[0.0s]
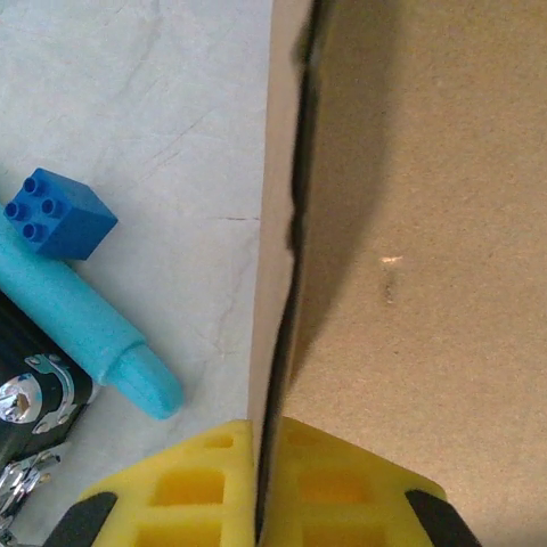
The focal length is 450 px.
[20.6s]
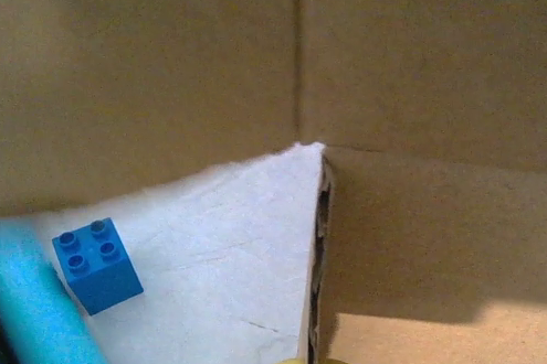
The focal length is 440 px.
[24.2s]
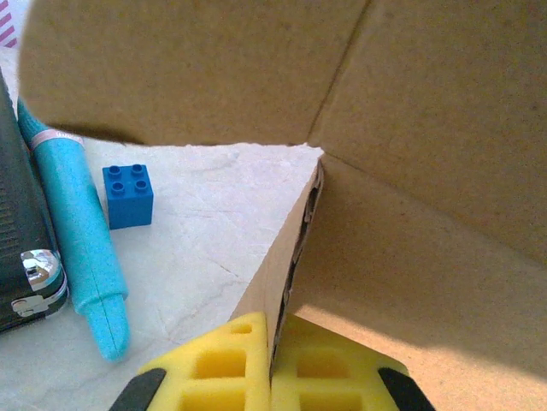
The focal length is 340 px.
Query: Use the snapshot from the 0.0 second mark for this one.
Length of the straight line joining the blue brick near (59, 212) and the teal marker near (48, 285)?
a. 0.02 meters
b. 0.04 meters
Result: b
